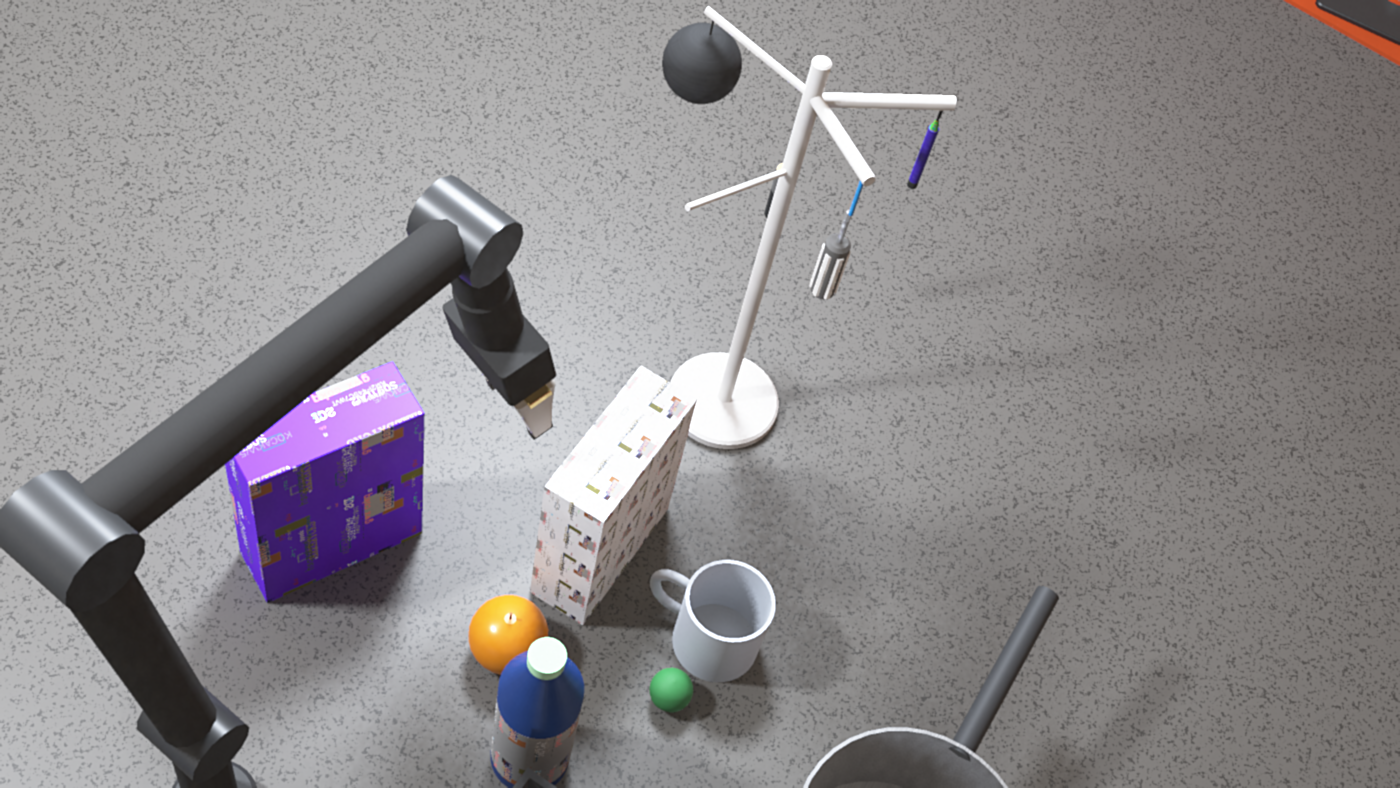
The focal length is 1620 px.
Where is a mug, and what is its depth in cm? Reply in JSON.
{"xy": [722, 612], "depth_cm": 154.1}
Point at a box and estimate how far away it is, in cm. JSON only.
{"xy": [330, 482], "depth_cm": 137.5}
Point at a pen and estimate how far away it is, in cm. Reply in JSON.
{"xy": [923, 155], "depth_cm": 137.9}
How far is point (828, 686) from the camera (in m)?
1.52
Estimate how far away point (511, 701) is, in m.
1.30
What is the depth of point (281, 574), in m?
1.45
